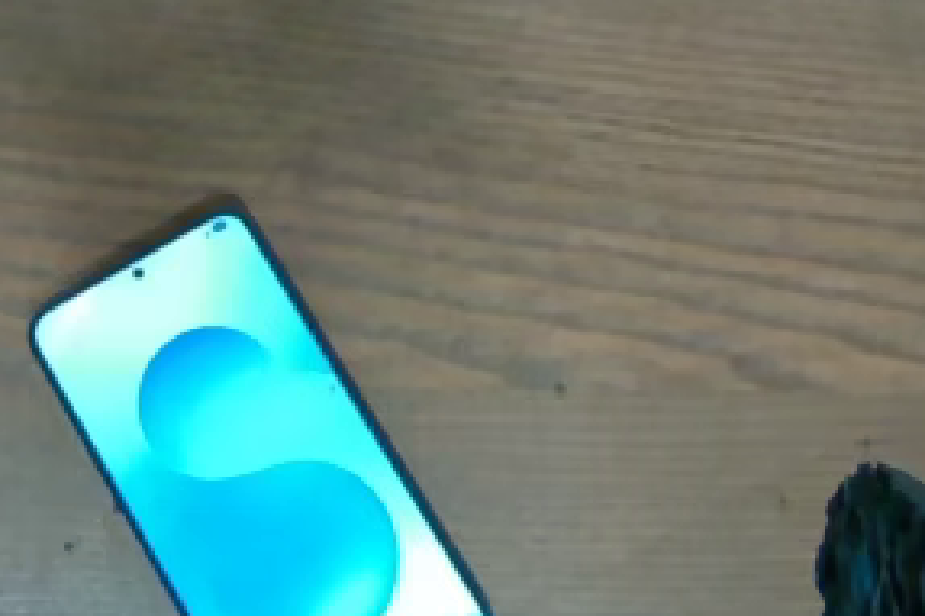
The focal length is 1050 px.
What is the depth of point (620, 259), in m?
0.363
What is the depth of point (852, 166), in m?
0.391
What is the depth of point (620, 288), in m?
0.359
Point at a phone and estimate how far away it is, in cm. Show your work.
Pixel: (307, 559)
Edge pixels: (152, 557), (376, 423)
Size in the image = sqrt((376 - 152)^2 + (557 - 423)^2) = 261 px
True size ≈ 7.5 cm
Depth = focal length * true size / size in the image = 1050 * 7.5 / 261 = 30.2 cm
